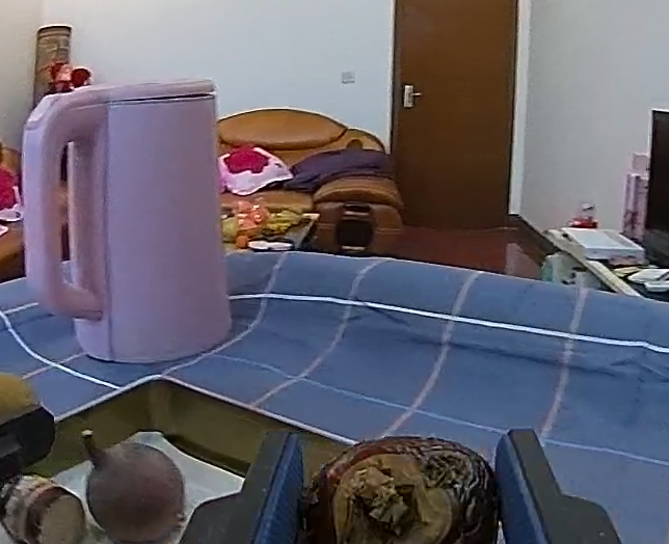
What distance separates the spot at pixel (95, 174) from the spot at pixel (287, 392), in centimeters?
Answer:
21.0 centimeters
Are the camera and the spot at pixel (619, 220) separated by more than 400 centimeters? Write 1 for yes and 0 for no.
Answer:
0
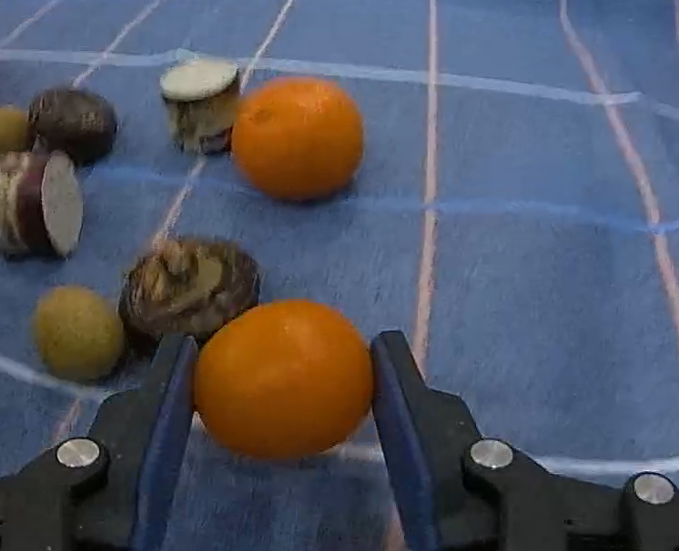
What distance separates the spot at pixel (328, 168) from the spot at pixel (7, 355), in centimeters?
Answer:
11.9 centimeters
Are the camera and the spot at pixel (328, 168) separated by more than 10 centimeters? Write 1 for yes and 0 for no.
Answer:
1
